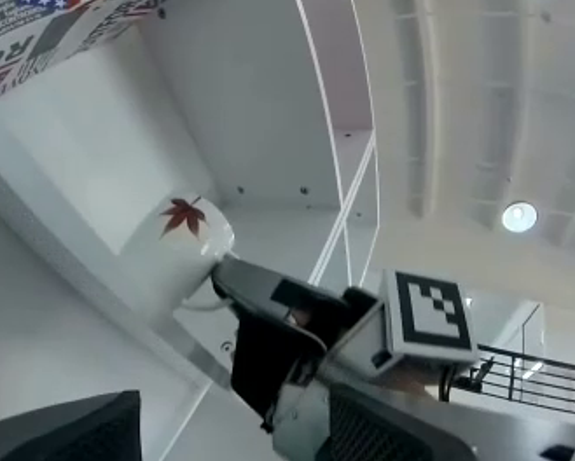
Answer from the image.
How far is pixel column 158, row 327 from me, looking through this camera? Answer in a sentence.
The camera sees pixel column 158, row 327 at a depth of 0.14 m.

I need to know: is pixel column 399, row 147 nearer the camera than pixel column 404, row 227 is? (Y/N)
Y

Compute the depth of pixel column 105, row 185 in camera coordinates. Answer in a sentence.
The range from the camera to pixel column 105, row 185 is 0.31 m.

